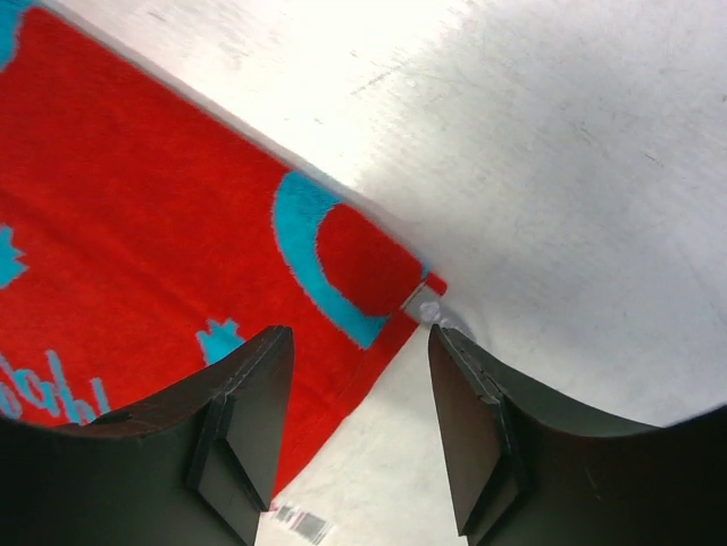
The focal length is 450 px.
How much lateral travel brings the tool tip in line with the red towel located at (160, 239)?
Best guess: 84 mm to the left.
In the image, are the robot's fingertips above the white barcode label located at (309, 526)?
Yes.
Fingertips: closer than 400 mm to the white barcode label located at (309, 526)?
yes
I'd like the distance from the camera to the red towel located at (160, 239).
Roughly 193 mm.
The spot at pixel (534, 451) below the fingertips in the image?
Yes.
